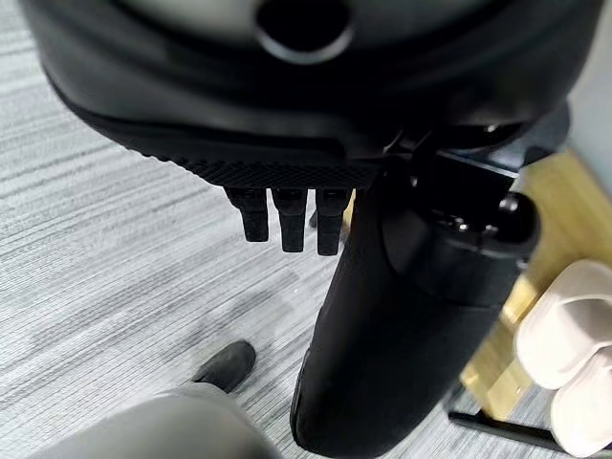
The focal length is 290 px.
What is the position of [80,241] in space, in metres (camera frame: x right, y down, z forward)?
(-0.417, 0.002, 0.503)

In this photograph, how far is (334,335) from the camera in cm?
7.0

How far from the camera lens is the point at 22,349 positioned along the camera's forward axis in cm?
45.2

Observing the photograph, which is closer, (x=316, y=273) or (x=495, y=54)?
(x=495, y=54)

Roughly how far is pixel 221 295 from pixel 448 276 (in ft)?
1.81

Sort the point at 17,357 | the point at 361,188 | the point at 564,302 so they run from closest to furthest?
1. the point at 361,188
2. the point at 564,302
3. the point at 17,357

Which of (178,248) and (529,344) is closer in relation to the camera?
(529,344)

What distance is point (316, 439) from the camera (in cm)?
8.4

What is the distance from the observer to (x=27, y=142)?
1.656 feet

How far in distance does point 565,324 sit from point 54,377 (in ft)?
2.37

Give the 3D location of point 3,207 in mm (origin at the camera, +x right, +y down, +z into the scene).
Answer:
(-532, -54, 477)

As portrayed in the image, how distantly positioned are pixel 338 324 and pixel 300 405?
0.04 metres

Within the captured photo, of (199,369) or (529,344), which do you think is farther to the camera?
(199,369)

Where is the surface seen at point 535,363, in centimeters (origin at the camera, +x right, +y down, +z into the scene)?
(24.8, 14.2, 33.5)

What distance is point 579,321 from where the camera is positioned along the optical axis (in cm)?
32.8

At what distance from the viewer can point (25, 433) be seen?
429 mm

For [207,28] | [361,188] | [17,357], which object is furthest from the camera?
[17,357]

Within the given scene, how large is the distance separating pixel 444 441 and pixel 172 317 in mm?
610

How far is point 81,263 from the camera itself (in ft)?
1.63

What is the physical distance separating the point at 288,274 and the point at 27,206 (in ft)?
1.53

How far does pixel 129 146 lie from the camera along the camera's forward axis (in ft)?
0.20

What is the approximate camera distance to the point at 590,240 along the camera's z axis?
0.41m

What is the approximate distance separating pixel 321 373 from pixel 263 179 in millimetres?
54
